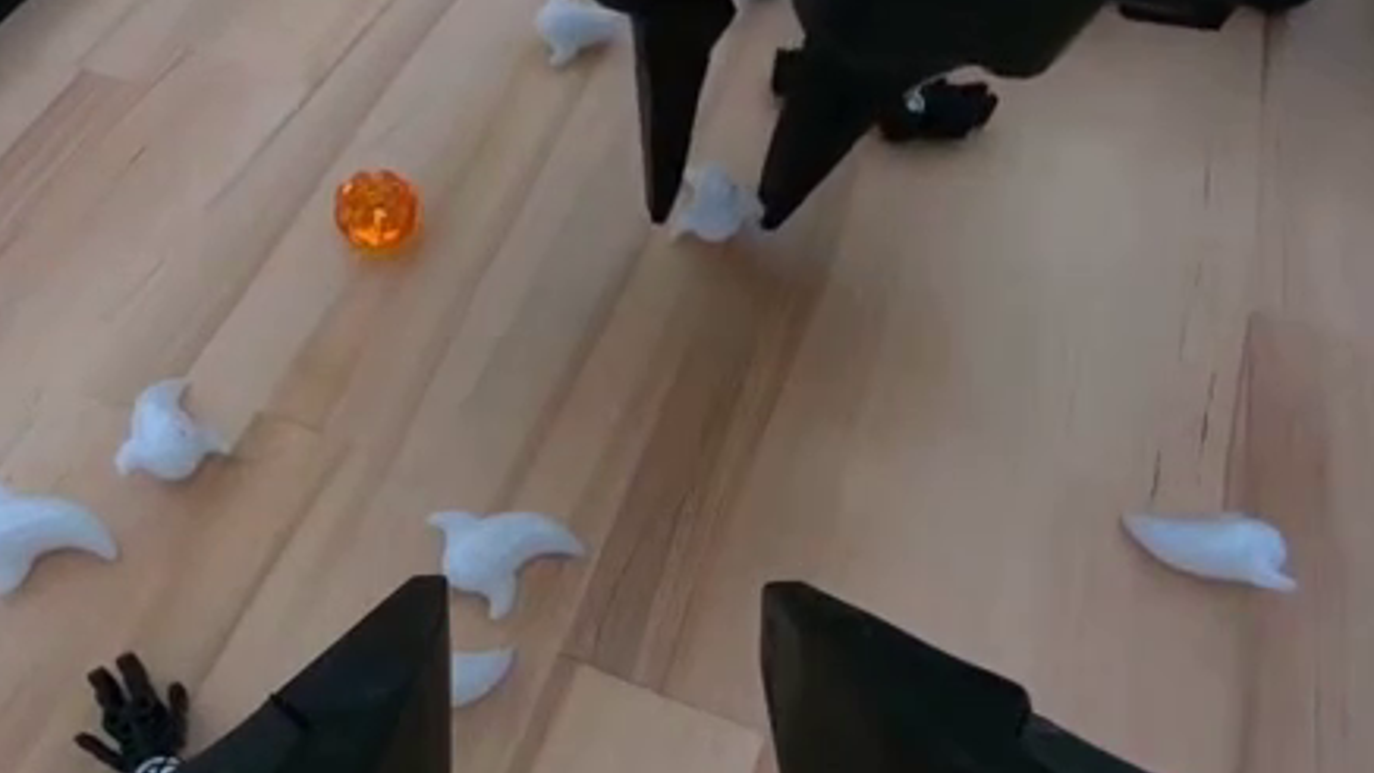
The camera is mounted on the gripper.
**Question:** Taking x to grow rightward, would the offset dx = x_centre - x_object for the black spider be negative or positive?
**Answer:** Positive.

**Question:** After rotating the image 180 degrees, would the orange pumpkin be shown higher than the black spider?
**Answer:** No.

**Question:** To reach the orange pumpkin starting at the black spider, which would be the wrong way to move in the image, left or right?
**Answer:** Left.

